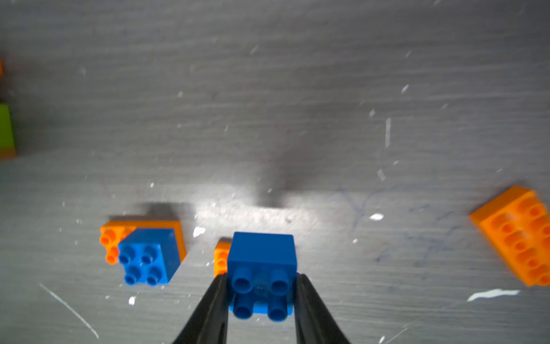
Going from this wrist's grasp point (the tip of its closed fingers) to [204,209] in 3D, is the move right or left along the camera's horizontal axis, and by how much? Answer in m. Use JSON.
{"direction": "left", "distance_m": 0.050}

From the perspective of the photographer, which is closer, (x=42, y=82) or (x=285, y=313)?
(x=285, y=313)

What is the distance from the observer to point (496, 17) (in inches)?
3.92

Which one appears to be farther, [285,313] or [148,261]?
[148,261]

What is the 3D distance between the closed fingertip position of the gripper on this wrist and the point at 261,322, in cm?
11.1

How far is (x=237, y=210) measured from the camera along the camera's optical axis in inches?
5.81

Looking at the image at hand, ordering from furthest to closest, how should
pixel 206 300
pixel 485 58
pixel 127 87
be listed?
pixel 127 87
pixel 485 58
pixel 206 300

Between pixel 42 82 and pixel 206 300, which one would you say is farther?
pixel 42 82

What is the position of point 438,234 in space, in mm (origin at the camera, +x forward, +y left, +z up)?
(135, -120, -40)

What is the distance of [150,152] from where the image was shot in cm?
14.3

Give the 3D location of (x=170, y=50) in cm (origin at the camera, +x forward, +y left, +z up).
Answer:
(12.2, 6.1, 7.2)

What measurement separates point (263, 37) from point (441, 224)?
0.165 meters

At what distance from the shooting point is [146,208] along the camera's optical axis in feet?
0.513

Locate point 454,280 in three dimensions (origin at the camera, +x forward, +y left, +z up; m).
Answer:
(0.143, -0.139, -0.075)

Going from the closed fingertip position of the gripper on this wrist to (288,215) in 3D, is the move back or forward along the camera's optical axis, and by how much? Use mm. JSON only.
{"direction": "forward", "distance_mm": 48}

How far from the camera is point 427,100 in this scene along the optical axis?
11.3cm

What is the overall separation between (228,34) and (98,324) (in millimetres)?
288

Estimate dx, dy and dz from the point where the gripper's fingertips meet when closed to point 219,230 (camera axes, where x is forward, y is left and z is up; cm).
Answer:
(5.9, 3.9, 0.8)

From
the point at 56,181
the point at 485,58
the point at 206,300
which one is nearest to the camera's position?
the point at 206,300

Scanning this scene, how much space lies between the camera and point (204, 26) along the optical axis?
0.116 meters

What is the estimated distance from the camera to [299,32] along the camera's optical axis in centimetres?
11.1

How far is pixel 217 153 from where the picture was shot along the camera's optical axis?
13.7 cm

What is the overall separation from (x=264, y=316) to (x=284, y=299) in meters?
0.111

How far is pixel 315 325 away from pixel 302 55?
0.123 meters

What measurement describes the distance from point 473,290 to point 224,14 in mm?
248

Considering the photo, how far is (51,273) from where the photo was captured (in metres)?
0.190

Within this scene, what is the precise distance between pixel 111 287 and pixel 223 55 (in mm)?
221
